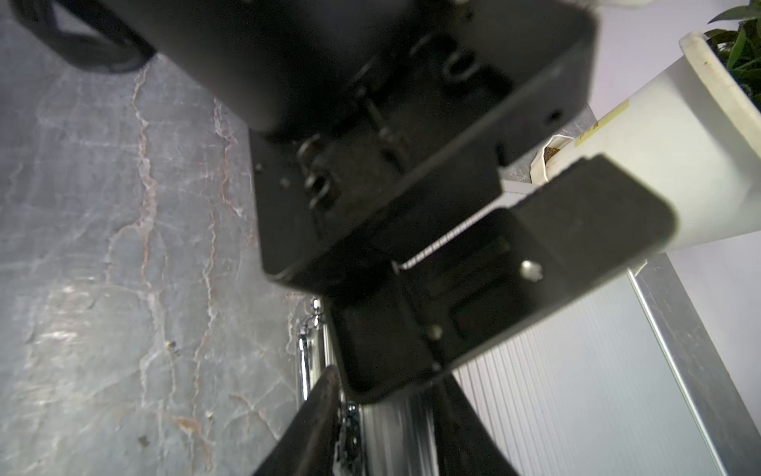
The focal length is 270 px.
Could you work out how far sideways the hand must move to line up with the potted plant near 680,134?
21.6 cm to the right.
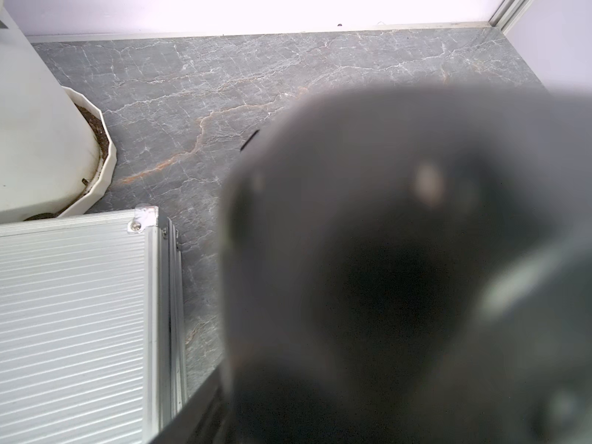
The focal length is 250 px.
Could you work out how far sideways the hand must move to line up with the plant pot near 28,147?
20.5 cm to the left.
